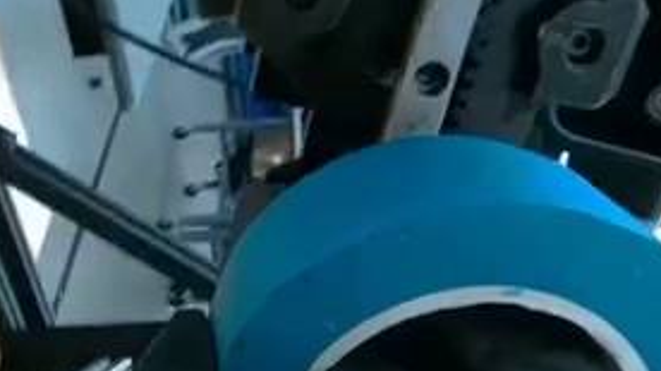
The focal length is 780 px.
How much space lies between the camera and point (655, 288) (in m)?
0.091

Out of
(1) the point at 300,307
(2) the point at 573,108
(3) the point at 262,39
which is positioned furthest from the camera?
(2) the point at 573,108

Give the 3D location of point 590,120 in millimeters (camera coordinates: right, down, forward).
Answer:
(54, -14, 182)

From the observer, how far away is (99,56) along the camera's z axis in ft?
2.622

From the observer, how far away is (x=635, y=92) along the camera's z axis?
181mm

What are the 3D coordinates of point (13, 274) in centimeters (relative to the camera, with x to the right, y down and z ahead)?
(-24.5, 6.9, 56.8)

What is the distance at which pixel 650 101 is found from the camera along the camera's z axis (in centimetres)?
18.1

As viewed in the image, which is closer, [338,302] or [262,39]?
[338,302]

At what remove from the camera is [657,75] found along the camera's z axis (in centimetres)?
18.0

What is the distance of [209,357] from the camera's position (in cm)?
8.8

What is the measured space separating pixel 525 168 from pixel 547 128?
3.51 inches

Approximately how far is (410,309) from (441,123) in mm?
77

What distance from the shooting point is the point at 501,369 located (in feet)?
0.302

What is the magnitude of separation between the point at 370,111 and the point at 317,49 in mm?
16

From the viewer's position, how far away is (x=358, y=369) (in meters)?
0.087

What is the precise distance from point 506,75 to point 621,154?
0.039 m

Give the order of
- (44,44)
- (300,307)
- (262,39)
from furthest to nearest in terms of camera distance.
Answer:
(44,44) → (262,39) → (300,307)

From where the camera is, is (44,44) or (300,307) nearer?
(300,307)

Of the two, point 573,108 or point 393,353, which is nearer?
point 393,353

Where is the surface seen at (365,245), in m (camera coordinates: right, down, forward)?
(0.003, 0.006, 0.084)

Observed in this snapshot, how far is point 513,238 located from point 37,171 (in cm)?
44.5

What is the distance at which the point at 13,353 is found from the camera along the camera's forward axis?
0.575 metres
